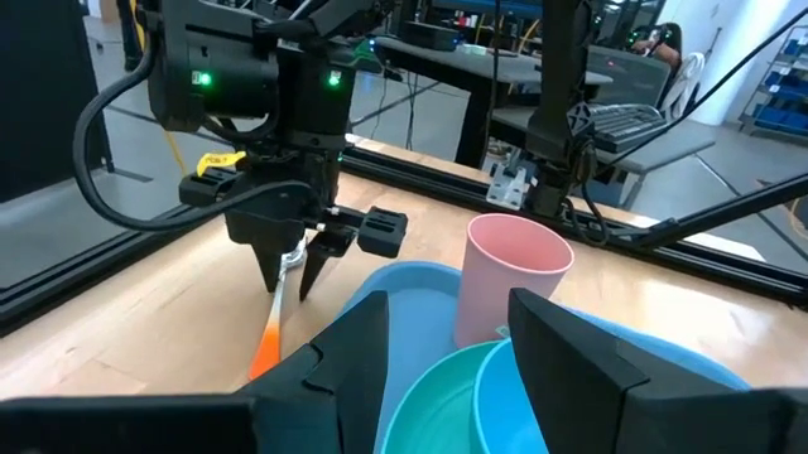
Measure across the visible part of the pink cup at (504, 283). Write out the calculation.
Physical span ≈ 6.9 cm
Edges: (462, 278), (553, 290)
Span in the image = sqrt((553 - 462)^2 + (290 - 278)^2) = 92 px
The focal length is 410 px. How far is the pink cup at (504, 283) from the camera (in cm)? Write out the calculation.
Distance from the camera = focal length * physical span / span in the image = 410 * 6.9 / 92 = 30.8 cm
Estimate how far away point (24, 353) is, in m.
0.278
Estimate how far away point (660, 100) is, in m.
1.977
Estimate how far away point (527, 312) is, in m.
0.092
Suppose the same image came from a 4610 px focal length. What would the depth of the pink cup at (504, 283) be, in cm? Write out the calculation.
Distance from the camera = focal length * physical span / span in the image = 4610 * 6.9 / 92 = 345.8 cm
